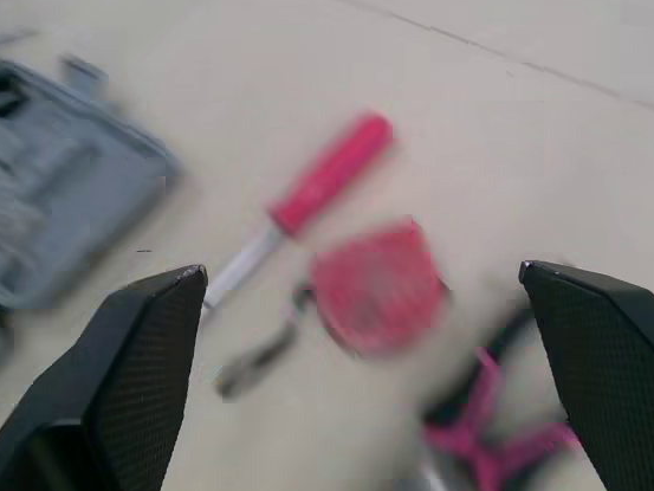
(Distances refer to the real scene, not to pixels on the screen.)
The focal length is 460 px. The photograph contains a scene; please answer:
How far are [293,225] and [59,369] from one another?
19.2cm

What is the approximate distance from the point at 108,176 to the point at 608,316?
0.918ft

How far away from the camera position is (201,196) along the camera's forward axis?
274mm

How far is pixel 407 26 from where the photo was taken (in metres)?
0.33

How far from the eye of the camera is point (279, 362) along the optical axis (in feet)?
0.73

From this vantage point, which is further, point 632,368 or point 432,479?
point 432,479

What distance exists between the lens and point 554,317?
0.298ft

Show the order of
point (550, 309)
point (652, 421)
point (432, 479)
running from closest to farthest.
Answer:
point (652, 421), point (550, 309), point (432, 479)

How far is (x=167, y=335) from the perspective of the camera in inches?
3.08

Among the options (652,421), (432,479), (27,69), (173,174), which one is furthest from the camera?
(27,69)

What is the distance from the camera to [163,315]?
0.252ft

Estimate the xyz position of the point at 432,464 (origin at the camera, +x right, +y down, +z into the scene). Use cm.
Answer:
(4.1, 8.5, 18.3)

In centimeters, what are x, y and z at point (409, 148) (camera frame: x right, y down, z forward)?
(4.9, -5.8, 27.4)

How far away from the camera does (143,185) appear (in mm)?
270

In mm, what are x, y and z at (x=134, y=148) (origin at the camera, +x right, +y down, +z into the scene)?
(-122, -62, 290)

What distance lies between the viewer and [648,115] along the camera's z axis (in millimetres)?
268

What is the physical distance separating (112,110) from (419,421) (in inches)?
11.10

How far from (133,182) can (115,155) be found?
29 mm

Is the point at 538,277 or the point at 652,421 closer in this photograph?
the point at 652,421

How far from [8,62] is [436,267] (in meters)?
0.35

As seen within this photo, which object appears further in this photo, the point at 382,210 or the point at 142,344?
the point at 382,210

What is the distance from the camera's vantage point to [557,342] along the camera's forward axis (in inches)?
3.55

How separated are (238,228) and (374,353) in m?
0.10
